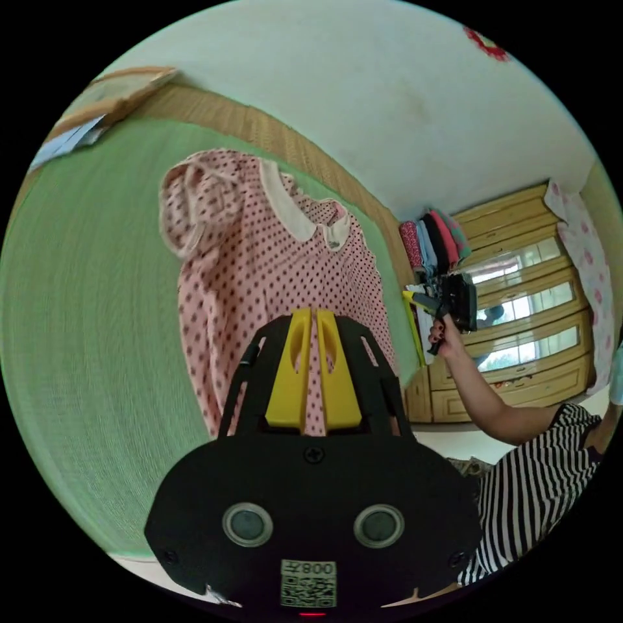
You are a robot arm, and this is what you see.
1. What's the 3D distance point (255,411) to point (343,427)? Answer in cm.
3.5 cm
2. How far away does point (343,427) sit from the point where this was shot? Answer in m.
0.062 m
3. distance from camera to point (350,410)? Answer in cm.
6.6 cm
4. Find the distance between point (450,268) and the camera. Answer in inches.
57.0 in
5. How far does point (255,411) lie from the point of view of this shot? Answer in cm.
6.4 cm
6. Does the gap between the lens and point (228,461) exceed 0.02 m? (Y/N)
Y
